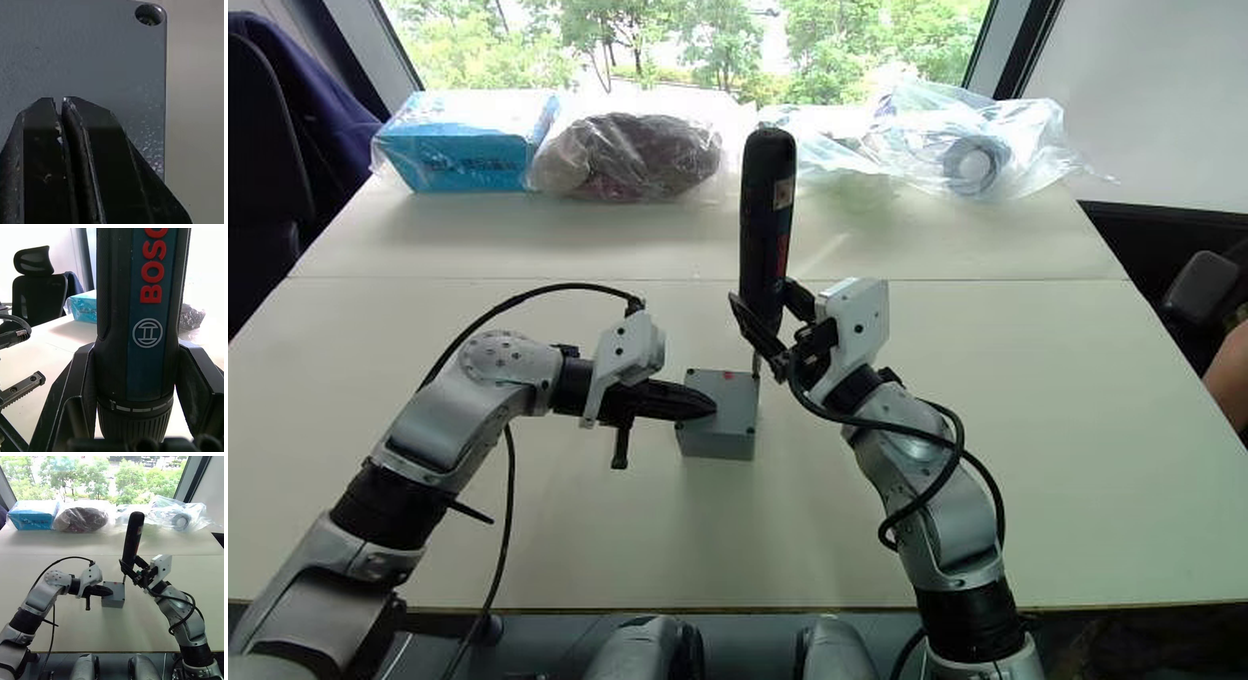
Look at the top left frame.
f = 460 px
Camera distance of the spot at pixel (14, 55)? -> About 109 mm.
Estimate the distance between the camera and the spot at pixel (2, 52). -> About 109 mm.
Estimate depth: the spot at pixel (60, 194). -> About 68 mm.
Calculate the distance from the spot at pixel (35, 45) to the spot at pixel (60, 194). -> About 53 mm.
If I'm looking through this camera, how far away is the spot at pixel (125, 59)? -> About 115 mm.
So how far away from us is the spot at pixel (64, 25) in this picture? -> About 117 mm.
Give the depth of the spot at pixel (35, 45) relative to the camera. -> About 112 mm.
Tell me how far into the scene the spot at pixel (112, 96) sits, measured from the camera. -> About 109 mm.
